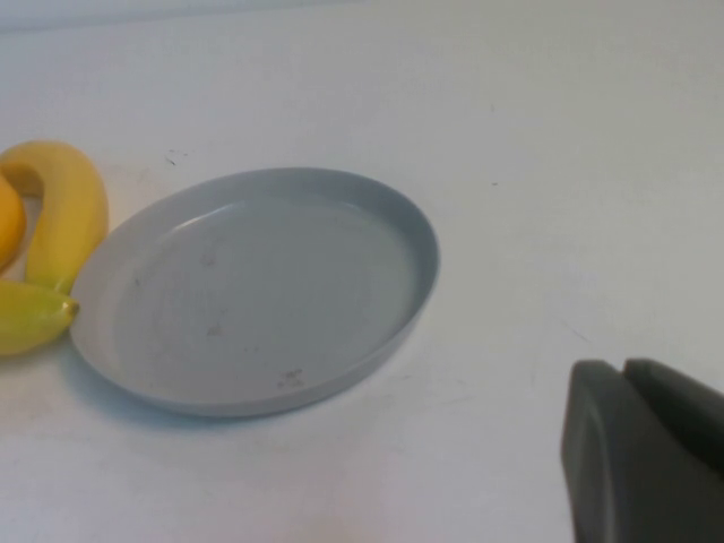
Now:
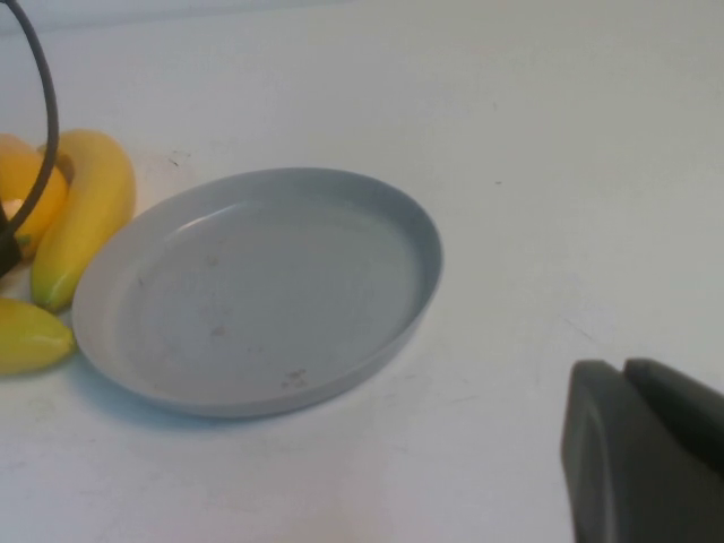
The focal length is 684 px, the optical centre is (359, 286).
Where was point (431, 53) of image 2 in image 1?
[427, 54]
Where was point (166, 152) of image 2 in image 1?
[162, 152]
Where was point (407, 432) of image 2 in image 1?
[404, 432]
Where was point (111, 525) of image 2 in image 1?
[106, 526]
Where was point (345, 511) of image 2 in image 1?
[342, 512]
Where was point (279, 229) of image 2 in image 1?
[276, 229]
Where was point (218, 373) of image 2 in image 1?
[214, 373]
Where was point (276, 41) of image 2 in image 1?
[272, 42]
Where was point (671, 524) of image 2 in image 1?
on the gripper
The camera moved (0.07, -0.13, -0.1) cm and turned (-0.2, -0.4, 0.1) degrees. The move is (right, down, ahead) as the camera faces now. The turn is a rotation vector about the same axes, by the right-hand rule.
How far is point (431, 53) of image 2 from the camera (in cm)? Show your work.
In image 1: (427, 54)
Lens distortion: small
With the camera's turn undone = (427, 54) rotated by (0.2, 0.4, -0.1) degrees = (432, 51)
Shift in y = 51 - 53 = -2 px, too small to triangulate
Estimated depth ≈ 59.3 cm
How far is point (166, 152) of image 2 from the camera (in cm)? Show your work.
In image 1: (162, 152)
Lens distortion: small
With the camera's turn undone = (162, 152) rotated by (0.2, 0.4, -0.1) degrees = (167, 150)
Shift in y = 150 - 152 = -2 px, too small to triangulate
Estimated depth ≈ 50.2 cm
